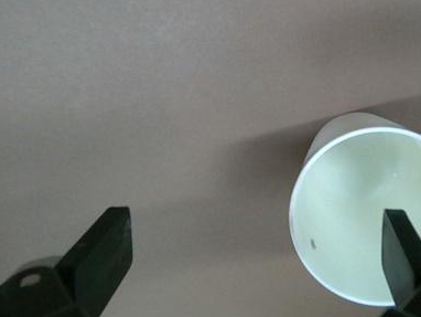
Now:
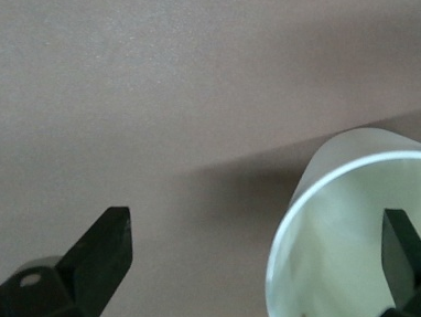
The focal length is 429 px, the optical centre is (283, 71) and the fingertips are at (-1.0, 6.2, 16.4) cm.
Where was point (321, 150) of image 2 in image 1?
[324, 128]
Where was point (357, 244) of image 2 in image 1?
[350, 201]
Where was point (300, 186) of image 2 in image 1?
[310, 153]
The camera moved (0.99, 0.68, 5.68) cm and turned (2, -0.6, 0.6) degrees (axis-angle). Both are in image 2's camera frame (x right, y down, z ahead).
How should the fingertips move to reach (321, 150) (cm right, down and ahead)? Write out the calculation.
Match in image 1: (324, 128)
Lens distortion: small
With the camera's turn undone = (324, 128) rotated by (-2, 0.6, -0.6) degrees = (329, 143)
Disparity in x = 329 - 321 = 8 px, too small to triangulate
Estimated depth: about 18.4 cm
Right of the camera = (x - centre x) * depth / focal length = (321 - 283) * 18.4 / 429 = 1.6 cm
Down from the camera = (y - centre y) * depth / focal length = (150 - 71) * 18.4 / 429 = 3.4 cm
From the fingertips = (right, down, depth) - fingertips = (1.6, 3.4, 18.4) - (-1.0, 6.2, 16.4) = (2.6, -2.8, 2.0) cm
Is that point where the fingertips would close? no
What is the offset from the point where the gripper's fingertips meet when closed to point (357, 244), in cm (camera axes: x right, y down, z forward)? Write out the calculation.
Match in image 1: (350, 201)
Lens distortion: small
With the camera's turn undone = (350, 201) rotated by (-2, 0.6, -0.6) degrees = (357, 217)
Disparity in y = 217 - 244 = -27 px
Pixels from centre = 217 - 71 = 146 px
Depth = (focal length * move down - pixels from centre * move ahead) / disparity = (429 * 0.68 - 146 * 5.68) / (-27) = (291.72 - 829.28) / (-27) = -537.56 / (-27) = 19.9 cm
Right of the camera = (x - centre x) * depth / focal length = (357 - 283) * 19.9 / 429 = 3.4 cm
Down from the camera = (y - centre y) * depth / focal length = (244 - 71) * 19.9 / 429 = 8.0 cm
From the fingertips = (right, down, depth) - fingertips = (3.4, 8.0, 19.9) - (-1.0, 6.2, 16.4) = (4.4, 1.8, 3.5) cm
Is that point where the fingertips would close? no
